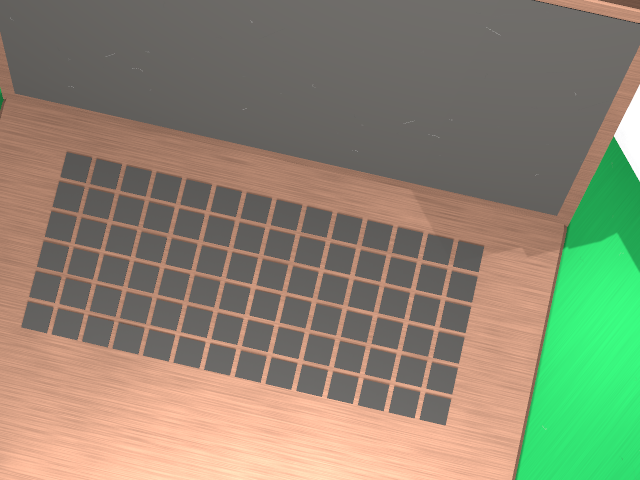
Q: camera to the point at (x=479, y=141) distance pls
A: The point at (x=479, y=141) sits about 80.0 cm away.
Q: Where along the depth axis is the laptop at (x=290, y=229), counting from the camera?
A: Maybe 86.4 cm.
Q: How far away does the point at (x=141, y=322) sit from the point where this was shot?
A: Depth: 85.5 cm.
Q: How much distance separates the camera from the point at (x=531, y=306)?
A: Depth: 85.7 cm.
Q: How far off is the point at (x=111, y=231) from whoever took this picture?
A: Its depth is about 86.3 cm.
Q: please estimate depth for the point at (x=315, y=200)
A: That's 86.7 cm.
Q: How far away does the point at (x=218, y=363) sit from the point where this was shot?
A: It's about 85.2 cm away.
